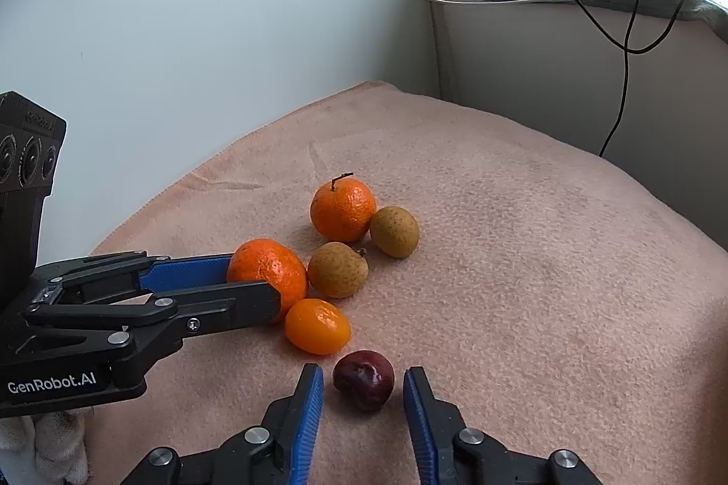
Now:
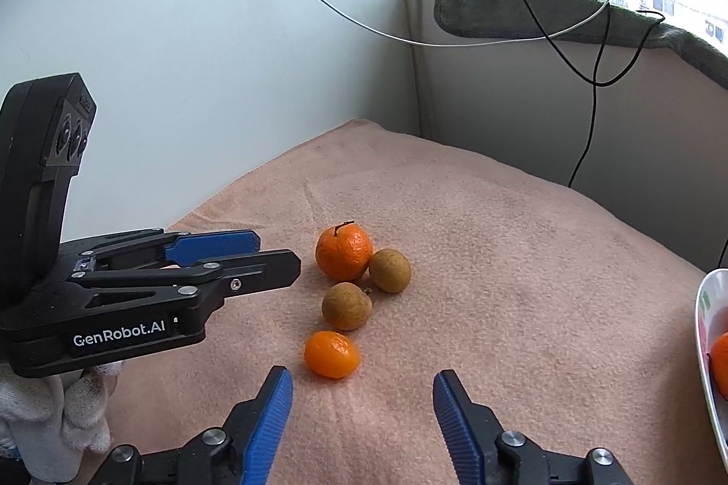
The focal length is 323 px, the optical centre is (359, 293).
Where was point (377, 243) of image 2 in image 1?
[383, 202]
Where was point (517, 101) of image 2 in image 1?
[543, 68]
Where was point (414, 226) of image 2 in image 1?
[426, 185]
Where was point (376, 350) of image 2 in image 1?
[373, 324]
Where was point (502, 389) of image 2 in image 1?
[521, 379]
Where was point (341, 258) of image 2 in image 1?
[337, 216]
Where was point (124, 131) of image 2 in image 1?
[119, 92]
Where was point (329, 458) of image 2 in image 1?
hidden
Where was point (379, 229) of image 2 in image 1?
[387, 188]
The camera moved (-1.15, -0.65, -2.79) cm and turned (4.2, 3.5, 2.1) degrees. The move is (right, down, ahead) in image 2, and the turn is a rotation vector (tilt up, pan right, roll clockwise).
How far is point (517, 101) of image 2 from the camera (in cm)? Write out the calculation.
Match in image 1: (543, 68)
Lens distortion: too large to triangulate
Depth by eye ~ 32.1 cm
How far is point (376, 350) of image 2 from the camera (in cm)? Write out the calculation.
Match in image 1: (373, 324)
Lens distortion: small
Without the rotation = (373, 324) rotated by (-4.2, -3.5, -2.1) degrees = (355, 348)
Shift in x = 355 - 376 = -21 px
Pixels from centre = 355 - 359 = -4 px
Depth = (focal length * move right - pixels from centre * move ahead) / shift = (323 * (-1.15) - (-4) * (-2.79)) / (-21) = (-371.45 - 11.16) / (-21) = -382.61 / (-21) = 18.2 cm
